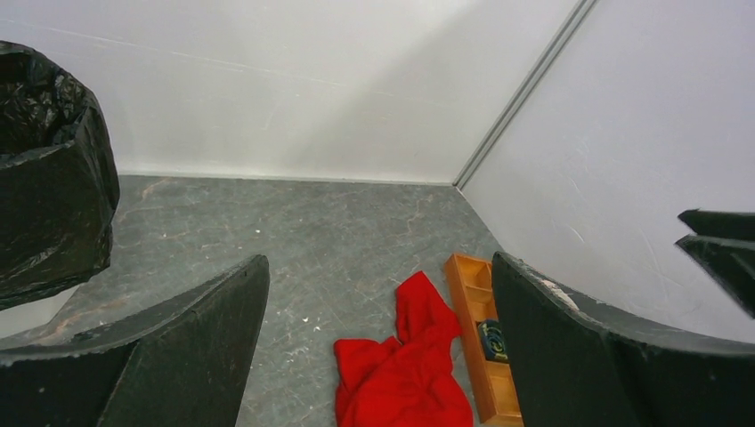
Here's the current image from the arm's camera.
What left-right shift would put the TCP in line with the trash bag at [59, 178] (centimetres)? Maybe 29.0cm left.
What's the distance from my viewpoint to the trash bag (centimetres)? Roughly 34.4cm.
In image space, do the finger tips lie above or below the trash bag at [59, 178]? The finger tips appear below the trash bag at [59, 178] in the photo.
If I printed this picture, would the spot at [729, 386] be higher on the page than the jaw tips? No.
